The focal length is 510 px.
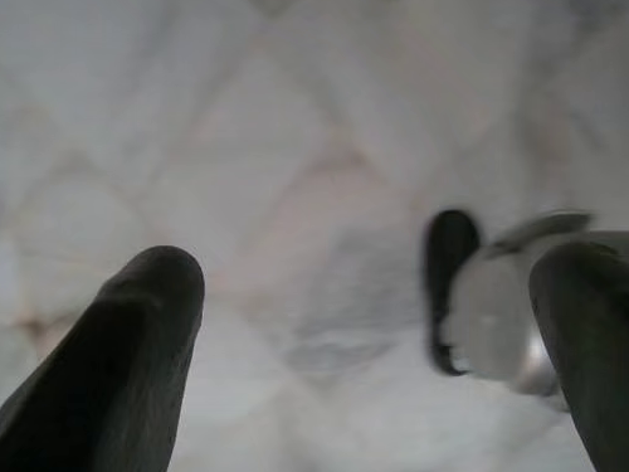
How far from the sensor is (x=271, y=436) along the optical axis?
63.0 cm

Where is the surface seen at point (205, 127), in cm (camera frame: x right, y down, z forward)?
(-12.9, -12.8, 61.6)

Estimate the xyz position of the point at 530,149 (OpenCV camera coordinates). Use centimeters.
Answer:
(24.1, -9.7, 56.5)

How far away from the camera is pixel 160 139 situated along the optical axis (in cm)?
62.6

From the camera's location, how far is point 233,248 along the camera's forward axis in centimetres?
62.2

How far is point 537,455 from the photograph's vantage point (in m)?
0.578

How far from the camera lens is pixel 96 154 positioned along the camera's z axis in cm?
64.3

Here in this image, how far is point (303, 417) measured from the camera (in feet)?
2.038

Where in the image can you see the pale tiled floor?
[242,132]

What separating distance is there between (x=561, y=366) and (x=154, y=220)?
23.50 inches

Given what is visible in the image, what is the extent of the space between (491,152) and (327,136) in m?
0.186

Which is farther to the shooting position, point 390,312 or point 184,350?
point 390,312

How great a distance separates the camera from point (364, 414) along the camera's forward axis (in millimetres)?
608

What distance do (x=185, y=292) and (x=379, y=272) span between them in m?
0.517

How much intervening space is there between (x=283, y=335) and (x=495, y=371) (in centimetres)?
38.0

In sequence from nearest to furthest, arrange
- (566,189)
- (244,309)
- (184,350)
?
1. (184,350)
2. (566,189)
3. (244,309)

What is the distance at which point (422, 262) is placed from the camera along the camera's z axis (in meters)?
0.588

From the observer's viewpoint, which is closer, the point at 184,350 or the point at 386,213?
the point at 184,350
